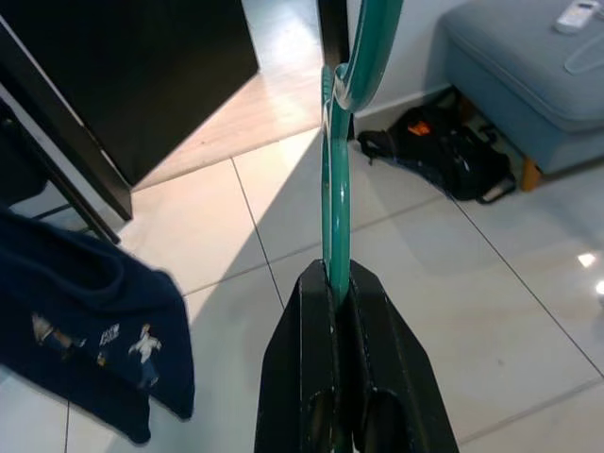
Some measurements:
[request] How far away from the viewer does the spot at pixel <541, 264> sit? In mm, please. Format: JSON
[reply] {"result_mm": 890}
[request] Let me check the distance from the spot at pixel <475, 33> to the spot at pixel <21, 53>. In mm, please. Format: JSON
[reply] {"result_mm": 1088}
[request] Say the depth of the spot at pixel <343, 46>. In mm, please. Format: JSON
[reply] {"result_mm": 992}
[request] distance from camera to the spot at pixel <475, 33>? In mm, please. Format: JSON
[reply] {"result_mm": 926}
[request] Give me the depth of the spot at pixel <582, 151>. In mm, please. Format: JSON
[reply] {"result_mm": 834}
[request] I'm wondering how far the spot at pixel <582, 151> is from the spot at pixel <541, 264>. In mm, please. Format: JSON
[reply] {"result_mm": 270}
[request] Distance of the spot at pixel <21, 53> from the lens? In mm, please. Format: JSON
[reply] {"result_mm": 887}
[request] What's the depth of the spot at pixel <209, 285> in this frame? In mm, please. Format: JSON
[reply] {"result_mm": 1015}
